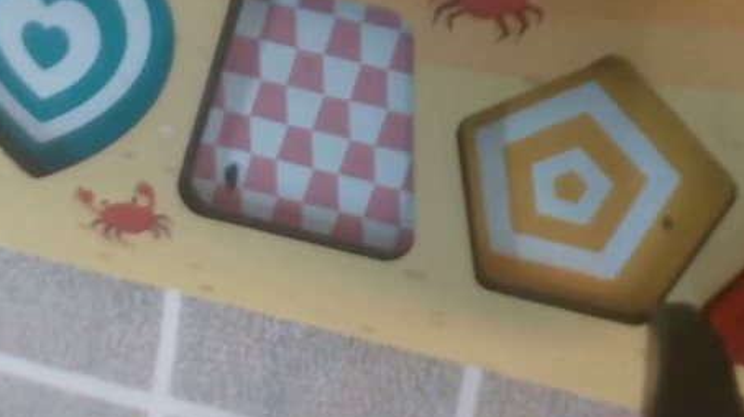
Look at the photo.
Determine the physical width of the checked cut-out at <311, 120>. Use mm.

31 millimeters

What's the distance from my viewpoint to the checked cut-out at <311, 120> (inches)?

5.5 inches

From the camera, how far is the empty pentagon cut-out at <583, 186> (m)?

0.135 meters

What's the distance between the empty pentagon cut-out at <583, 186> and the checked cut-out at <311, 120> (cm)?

4.0 centimeters

